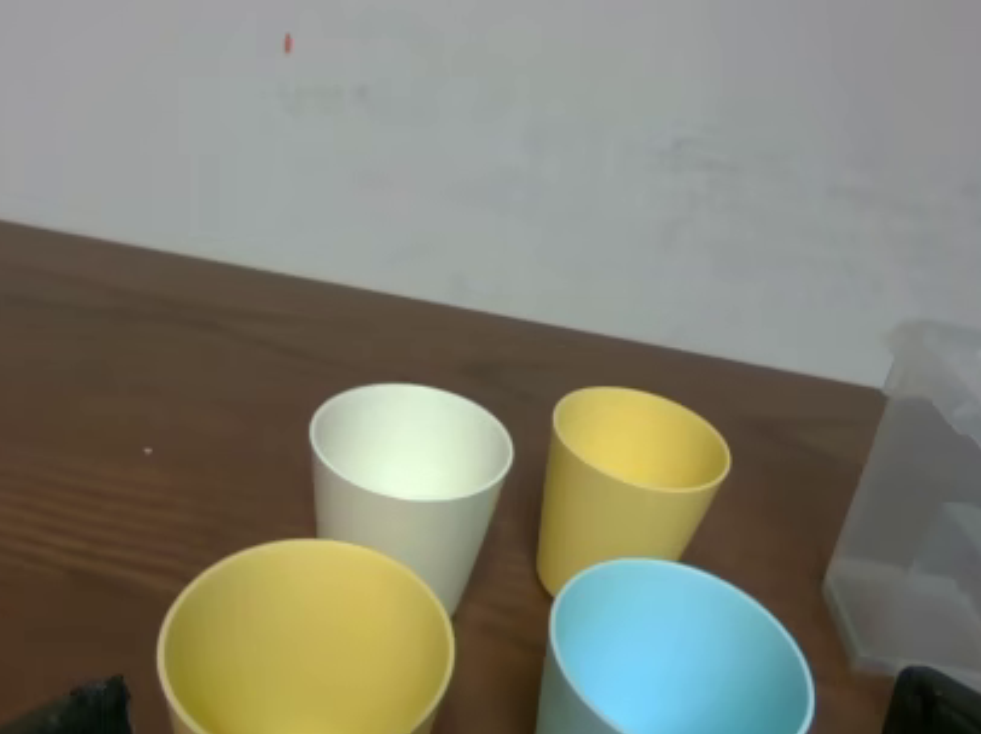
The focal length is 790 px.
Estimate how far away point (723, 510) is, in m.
0.437
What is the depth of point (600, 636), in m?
0.266
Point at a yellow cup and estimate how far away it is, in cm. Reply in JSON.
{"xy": [636, 455], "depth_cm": 35.8}
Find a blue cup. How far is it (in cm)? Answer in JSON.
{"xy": [677, 689], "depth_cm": 27.1}
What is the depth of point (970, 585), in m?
0.261
